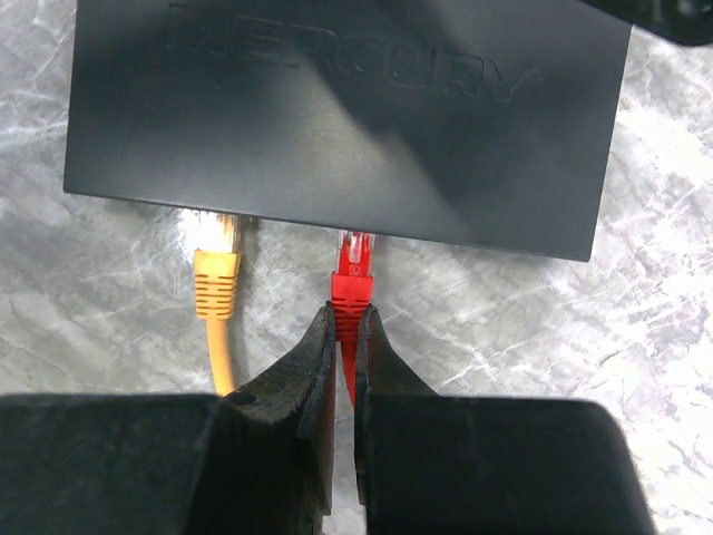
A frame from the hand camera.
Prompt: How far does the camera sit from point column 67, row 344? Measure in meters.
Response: 0.153m.

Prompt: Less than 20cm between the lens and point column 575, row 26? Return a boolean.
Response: true

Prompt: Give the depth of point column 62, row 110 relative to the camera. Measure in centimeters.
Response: Looks like 14.4cm.

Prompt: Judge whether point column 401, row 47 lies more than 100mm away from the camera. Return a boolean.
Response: true

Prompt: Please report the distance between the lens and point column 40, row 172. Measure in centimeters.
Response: Depth: 14.6cm.

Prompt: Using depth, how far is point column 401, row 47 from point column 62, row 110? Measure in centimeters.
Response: Around 11.3cm.

